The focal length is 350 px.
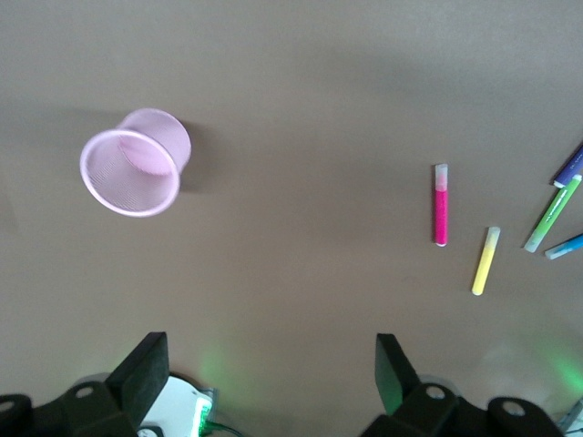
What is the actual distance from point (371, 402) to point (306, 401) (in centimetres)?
14.1

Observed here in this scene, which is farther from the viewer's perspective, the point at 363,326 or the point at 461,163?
the point at 363,326

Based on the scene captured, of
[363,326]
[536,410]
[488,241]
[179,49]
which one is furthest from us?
[363,326]

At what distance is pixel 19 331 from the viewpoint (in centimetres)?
55.7

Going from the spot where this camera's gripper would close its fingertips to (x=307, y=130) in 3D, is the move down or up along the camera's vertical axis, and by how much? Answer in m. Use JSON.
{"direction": "up", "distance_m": 0.174}

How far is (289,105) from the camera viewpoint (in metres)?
0.413

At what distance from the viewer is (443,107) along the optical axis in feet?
1.415

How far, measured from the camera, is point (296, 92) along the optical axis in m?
0.406

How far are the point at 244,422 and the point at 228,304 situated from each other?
0.340 meters

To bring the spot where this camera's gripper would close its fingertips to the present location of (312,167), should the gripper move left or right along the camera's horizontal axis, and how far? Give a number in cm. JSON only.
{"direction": "right", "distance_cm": 3.5}

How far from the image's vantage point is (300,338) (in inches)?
24.37

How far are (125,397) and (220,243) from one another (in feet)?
1.280

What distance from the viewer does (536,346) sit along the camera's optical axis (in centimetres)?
69.6

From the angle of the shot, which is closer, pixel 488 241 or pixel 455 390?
pixel 488 241

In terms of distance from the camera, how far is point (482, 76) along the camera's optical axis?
0.415m

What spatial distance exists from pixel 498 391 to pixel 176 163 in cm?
81.7

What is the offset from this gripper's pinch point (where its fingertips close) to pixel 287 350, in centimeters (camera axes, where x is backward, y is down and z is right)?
(-46.8, 16.9, -0.2)

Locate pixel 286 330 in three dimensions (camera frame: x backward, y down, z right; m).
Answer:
(-0.606, 0.187, -0.013)

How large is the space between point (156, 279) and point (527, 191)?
1.836 ft

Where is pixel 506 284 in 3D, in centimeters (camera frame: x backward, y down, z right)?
(-60.0, 10.6, 36.5)

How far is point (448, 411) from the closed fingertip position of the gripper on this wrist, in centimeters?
8.6

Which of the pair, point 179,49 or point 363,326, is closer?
point 179,49

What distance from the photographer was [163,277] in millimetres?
525

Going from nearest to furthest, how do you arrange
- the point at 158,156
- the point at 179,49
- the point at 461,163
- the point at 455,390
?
the point at 179,49 < the point at 158,156 < the point at 461,163 < the point at 455,390

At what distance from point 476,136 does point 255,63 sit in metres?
0.294

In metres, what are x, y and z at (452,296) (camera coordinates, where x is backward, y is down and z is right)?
(-0.602, 0.127, 0.271)

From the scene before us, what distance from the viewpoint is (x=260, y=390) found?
2.251ft
